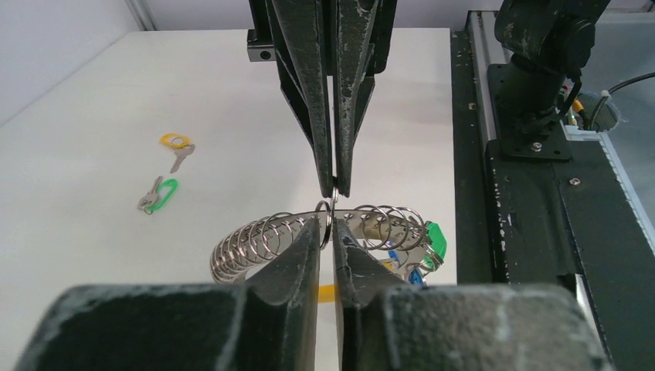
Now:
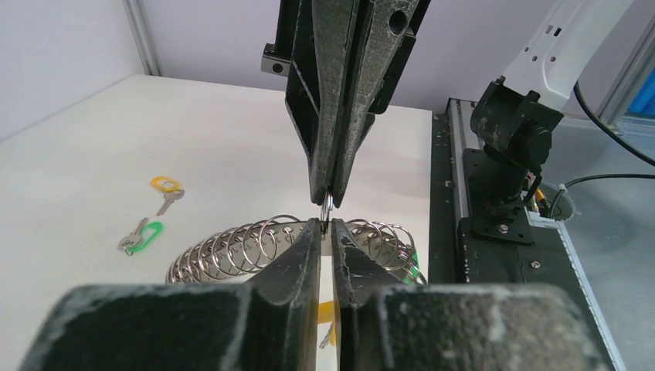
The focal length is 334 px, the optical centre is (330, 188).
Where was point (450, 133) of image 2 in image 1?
[472, 50]
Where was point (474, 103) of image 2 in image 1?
[497, 12]
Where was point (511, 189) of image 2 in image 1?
[545, 102]
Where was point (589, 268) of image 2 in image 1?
[638, 179]
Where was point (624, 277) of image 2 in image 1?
out of view
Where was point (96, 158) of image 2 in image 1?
[103, 123]
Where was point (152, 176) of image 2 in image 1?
[161, 134]
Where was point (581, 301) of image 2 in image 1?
[628, 214]
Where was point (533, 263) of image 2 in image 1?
[572, 181]
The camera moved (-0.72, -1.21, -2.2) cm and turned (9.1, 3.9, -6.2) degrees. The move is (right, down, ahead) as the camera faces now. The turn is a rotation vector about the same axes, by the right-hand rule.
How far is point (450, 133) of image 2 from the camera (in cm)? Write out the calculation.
In image 1: (472, 50)
Lens distortion: small
Without the rotation = (472, 50) rotated by (-9.1, -3.9, 6.2) degrees = (450, 125)
Disparity in y = 125 − 133 = -8 px, too small to triangulate
Depth by eye ≈ 63.8 cm
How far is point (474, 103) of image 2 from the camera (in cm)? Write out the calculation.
In image 1: (497, 12)
Lens distortion: small
Without the rotation = (497, 12) rotated by (-9.1, -3.9, 6.2) degrees = (474, 95)
Disparity in y = 95 − 103 = -8 px, too small to triangulate
Depth by eye ≈ 70.6 cm
